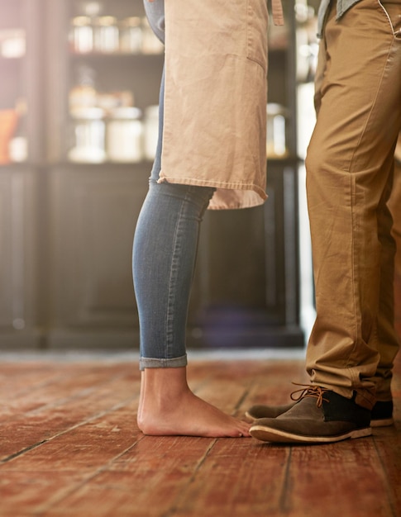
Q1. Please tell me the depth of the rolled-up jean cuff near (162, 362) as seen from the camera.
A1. The depth is 2.12 m.

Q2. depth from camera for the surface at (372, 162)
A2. That's 2.13 m.

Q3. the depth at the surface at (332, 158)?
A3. Roughly 2.12 m from the viewpoint.

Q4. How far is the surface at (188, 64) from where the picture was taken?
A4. Roughly 2.07 m from the viewpoint.

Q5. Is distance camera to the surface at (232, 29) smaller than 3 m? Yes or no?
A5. yes

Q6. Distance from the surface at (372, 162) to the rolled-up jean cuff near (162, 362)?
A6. I get 0.56 m.

